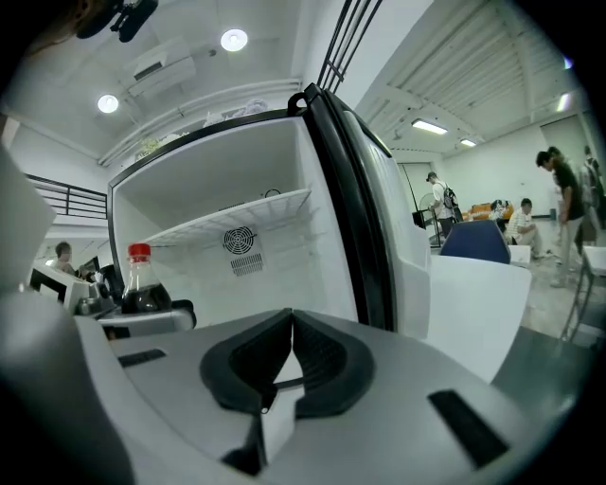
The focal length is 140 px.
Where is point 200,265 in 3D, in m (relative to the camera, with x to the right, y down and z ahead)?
(-0.283, 0.068, 0.365)

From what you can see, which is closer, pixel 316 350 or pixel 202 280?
pixel 316 350

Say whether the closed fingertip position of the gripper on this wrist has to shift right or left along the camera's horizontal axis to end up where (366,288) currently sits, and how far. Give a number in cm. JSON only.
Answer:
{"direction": "right", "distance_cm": 9.7}

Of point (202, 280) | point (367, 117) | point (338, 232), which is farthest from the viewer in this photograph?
point (367, 117)

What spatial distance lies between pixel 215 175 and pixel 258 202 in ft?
0.46

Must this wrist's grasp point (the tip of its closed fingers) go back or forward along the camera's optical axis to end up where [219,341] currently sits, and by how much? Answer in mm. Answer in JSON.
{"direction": "back", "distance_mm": 48}

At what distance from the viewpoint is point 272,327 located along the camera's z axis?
0.08 meters

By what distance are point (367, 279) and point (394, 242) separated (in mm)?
59

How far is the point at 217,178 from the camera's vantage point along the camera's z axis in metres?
0.28

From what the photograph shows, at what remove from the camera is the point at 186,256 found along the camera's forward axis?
353 millimetres

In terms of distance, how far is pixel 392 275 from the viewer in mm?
159

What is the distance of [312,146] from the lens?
189mm

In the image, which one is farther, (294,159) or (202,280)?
(202,280)

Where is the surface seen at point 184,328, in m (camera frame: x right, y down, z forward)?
(-0.103, 0.078, 0.098)

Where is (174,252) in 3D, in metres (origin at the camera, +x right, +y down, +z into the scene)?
(-0.328, 0.027, 0.311)

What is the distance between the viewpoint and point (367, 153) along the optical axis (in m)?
0.15

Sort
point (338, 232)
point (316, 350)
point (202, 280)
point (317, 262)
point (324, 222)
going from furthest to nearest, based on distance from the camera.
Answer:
point (202, 280) > point (317, 262) > point (324, 222) > point (338, 232) > point (316, 350)

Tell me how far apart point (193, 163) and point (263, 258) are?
278mm

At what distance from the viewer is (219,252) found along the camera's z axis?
14.70 inches

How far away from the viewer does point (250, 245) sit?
377mm

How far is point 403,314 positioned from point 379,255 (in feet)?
0.36

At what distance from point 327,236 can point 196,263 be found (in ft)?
1.24

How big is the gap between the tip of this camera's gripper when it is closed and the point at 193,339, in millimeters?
70

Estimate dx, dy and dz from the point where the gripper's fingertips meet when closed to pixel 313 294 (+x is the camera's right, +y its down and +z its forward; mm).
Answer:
(53, 99, 295)

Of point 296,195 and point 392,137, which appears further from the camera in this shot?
point 392,137

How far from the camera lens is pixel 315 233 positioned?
275 mm

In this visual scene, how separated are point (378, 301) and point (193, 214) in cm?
46.5
